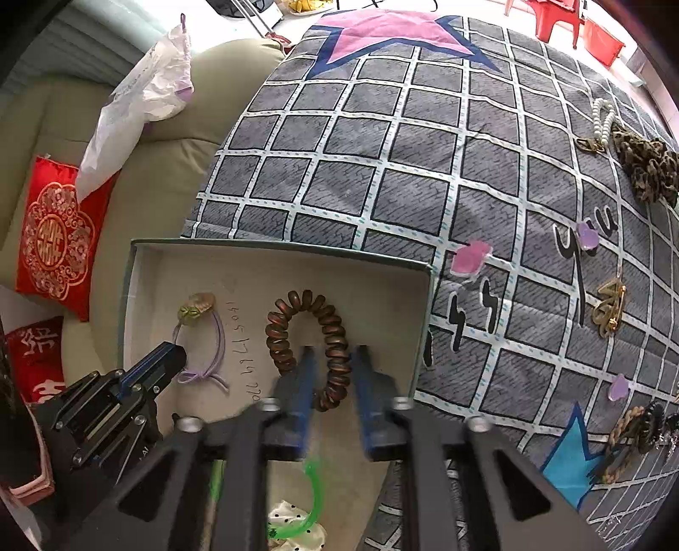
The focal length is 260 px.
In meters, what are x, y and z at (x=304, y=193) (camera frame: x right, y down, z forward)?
(-0.017, -0.059, 0.151)

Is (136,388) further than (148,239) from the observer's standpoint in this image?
No

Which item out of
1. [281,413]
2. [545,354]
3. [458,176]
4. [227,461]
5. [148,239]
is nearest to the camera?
[227,461]

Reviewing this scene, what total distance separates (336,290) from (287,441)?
0.08m

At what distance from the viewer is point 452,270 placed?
12.2cm

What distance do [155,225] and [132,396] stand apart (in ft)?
1.07

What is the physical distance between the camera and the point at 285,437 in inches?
2.62

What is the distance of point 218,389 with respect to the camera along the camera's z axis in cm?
15.2

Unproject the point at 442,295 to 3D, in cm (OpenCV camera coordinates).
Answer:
(5.5, 0.3, 12.2)

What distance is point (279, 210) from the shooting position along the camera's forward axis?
153 mm

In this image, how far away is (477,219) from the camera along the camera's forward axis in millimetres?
119

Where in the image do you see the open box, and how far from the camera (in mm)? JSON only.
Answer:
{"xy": [280, 248], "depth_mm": 120}

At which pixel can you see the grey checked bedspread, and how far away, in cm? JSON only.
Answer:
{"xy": [382, 161], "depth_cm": 13.8}

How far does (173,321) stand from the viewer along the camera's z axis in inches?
6.68

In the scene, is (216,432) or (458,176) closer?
(216,432)

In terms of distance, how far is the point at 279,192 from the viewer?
15.6cm

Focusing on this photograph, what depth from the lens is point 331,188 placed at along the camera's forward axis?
0.15 m

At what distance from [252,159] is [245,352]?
0.14 m

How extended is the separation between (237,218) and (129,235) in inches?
14.22

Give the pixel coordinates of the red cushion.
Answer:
(55, 242)
